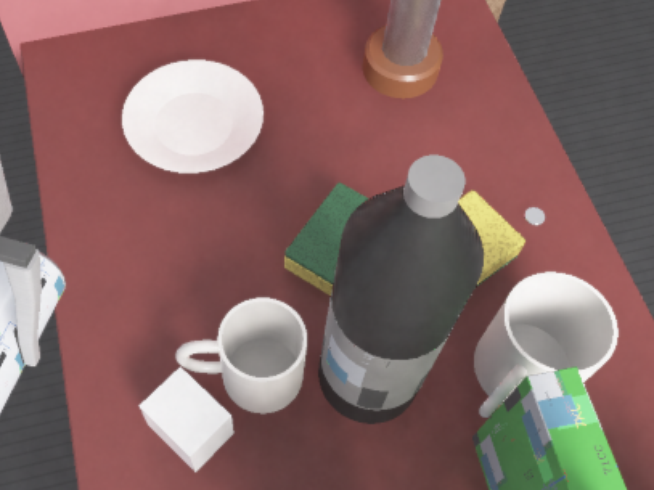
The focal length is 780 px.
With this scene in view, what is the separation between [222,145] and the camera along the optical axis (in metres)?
0.795

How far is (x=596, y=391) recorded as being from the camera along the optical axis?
0.703 metres

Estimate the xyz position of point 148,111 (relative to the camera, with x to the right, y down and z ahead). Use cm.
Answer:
(-18.6, -13.9, 80.5)

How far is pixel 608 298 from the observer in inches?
29.43

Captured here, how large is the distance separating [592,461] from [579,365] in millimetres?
182

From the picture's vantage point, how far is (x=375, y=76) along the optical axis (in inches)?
32.61

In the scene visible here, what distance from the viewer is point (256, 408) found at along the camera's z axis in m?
0.659

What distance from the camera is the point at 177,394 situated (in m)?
0.619

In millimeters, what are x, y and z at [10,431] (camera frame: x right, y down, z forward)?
(-645, 380, 1544)

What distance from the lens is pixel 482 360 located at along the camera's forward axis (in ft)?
2.226

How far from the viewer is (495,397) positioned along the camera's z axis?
24.10 inches
